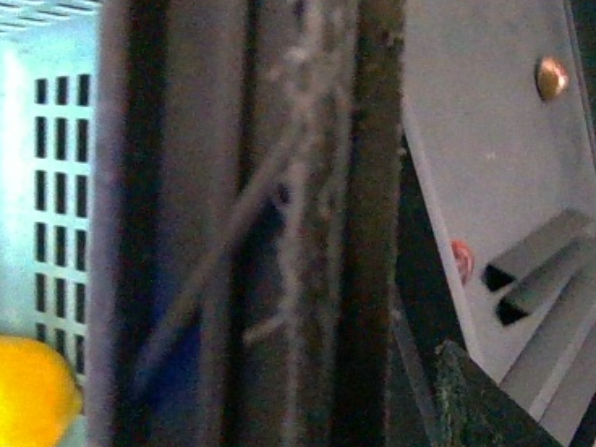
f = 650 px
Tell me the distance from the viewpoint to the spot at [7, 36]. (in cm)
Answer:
Around 33.3 centimeters
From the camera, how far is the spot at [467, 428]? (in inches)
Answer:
Around 3.4 inches
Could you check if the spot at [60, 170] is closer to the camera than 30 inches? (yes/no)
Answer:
Yes
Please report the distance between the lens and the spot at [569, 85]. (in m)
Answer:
Around 1.154 meters
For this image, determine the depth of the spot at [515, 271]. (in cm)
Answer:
Around 92.8 centimeters
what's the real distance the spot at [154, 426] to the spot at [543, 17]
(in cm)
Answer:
Around 115.3 centimeters
